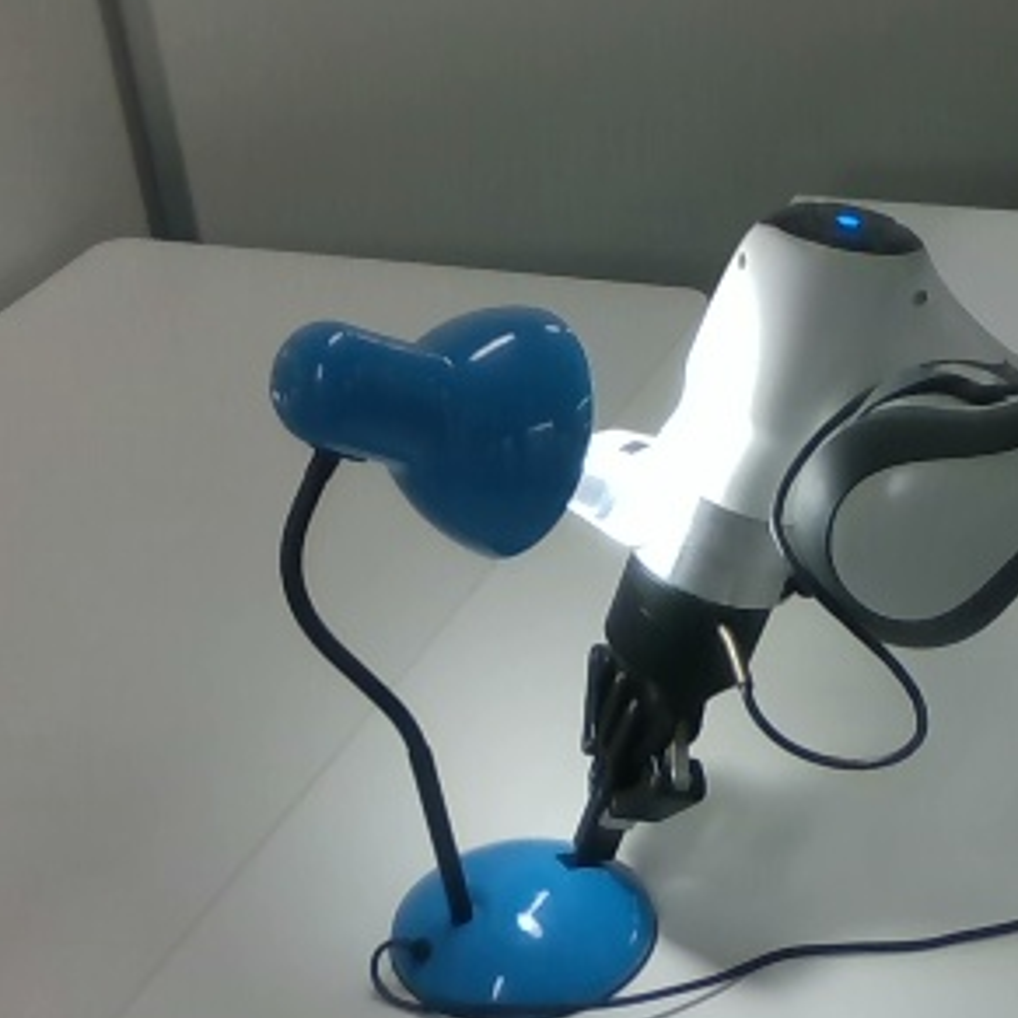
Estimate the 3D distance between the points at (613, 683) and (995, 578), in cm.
26.4
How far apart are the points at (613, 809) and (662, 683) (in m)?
0.08
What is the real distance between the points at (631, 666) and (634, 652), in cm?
0.8
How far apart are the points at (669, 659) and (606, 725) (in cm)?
7.8
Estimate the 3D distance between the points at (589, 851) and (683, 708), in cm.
11.8
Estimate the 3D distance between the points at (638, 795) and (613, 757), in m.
0.03
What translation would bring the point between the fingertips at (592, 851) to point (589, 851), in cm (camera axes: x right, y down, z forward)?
-0.1, 0.0, -1.4
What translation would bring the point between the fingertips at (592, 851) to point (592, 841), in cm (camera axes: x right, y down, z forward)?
0.1, -0.6, -1.6
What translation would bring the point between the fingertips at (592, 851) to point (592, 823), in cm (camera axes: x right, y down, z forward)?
0.1, -1.5, -2.1
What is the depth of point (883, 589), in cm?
86.3
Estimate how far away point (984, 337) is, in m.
0.94
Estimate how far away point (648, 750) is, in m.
1.04
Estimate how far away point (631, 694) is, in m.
1.07
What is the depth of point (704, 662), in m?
1.01
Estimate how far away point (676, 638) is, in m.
1.01
